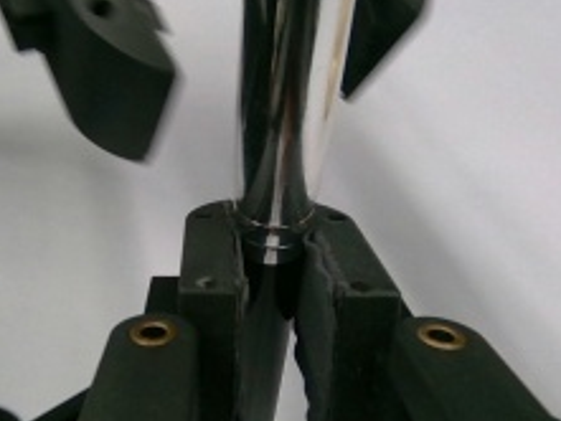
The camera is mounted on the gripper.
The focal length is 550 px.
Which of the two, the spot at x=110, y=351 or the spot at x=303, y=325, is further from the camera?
The spot at x=303, y=325
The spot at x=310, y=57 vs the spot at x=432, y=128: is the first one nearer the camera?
Yes
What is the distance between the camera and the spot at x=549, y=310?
20.4 cm
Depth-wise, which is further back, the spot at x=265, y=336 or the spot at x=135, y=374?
The spot at x=265, y=336
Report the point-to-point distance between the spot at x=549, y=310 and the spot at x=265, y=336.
14.3 cm
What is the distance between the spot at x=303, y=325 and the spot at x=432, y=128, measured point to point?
20.4 cm
